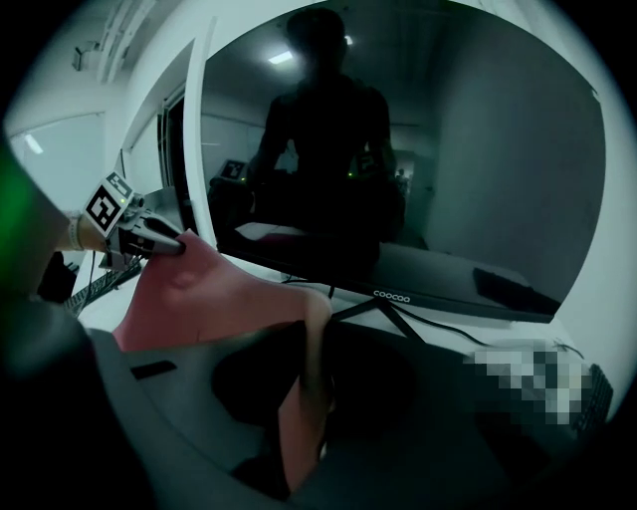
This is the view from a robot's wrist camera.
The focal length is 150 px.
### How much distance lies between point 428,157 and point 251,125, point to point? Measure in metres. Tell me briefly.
The actual distance between point 428,157 and point 251,125 is close to 0.195 metres.

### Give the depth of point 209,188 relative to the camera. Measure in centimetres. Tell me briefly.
Point 209,188 has a depth from the camera of 21.2 centimetres.

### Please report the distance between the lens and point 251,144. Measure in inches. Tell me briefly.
From the viewpoint of this photo, point 251,144 is 6.1 inches away.

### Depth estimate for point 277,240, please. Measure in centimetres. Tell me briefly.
From the lens, point 277,240 is about 20.0 centimetres away.

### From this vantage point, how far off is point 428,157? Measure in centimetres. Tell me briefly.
The estimated depth of point 428,157 from the camera is 10.1 centimetres.

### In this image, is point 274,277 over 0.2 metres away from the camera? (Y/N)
Y

